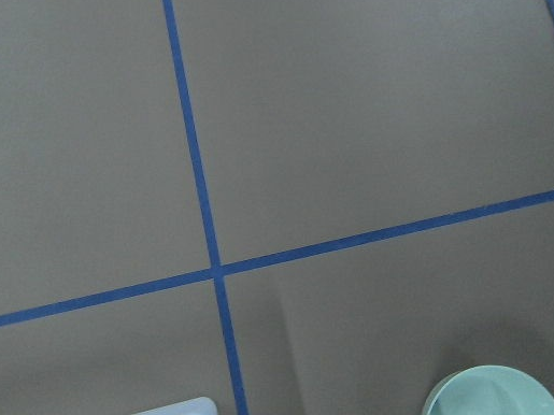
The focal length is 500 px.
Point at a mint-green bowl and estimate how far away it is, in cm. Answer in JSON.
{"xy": [489, 388], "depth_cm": 44.7}
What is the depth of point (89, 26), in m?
0.538
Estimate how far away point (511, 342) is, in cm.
45.8
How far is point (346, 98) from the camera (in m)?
0.515
